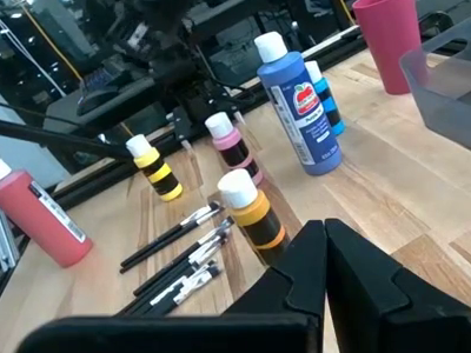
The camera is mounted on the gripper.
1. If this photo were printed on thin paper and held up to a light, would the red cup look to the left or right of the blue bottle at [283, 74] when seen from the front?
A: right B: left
A
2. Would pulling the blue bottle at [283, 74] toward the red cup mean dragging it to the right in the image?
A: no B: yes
B
